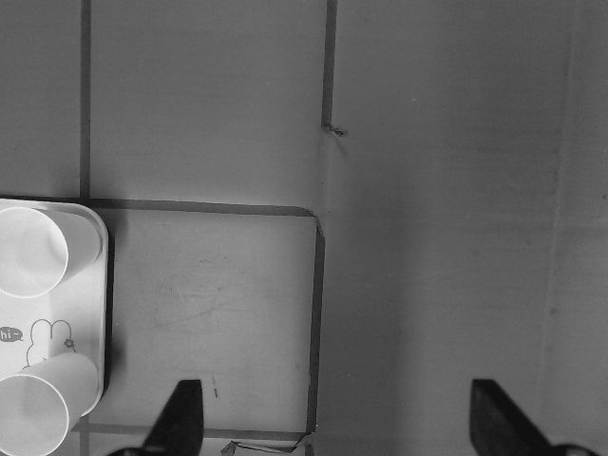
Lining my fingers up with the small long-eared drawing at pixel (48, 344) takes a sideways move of 28.3 centimetres to the left.
